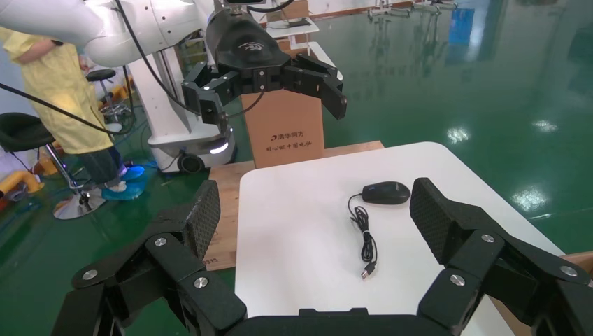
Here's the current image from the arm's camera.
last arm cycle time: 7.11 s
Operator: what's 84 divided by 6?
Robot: 84 divided by 6 is 14.
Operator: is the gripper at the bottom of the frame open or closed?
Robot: It's open, with its two fingers well apart.
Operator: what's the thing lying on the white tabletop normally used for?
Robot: It's a computer mouse, used to move a pointer and click on things on a screen.
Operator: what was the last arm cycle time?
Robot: The last arm cycle took 7.11 s.
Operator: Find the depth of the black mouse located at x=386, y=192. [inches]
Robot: Estimated at 26.6 in.
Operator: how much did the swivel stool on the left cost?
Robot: Can't tell its price from a photo.
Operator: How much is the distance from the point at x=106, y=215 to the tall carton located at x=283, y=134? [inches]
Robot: Roughly 58.4 in in a straight line.
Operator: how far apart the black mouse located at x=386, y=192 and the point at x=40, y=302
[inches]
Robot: I'd say 75.4 in.
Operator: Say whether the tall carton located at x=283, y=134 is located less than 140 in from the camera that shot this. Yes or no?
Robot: Yes.
